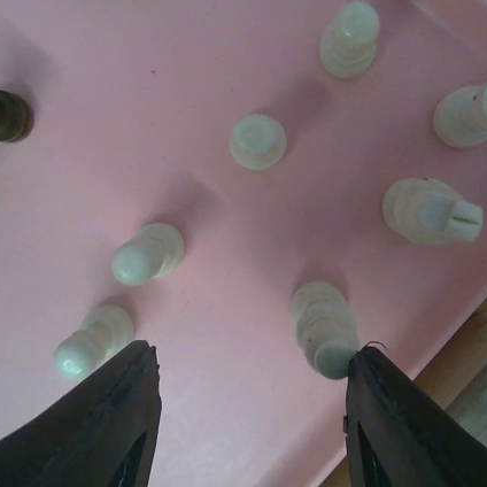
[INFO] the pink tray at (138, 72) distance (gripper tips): 0.09 m
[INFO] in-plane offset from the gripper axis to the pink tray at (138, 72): left: 0.04 m; up: 0.05 m
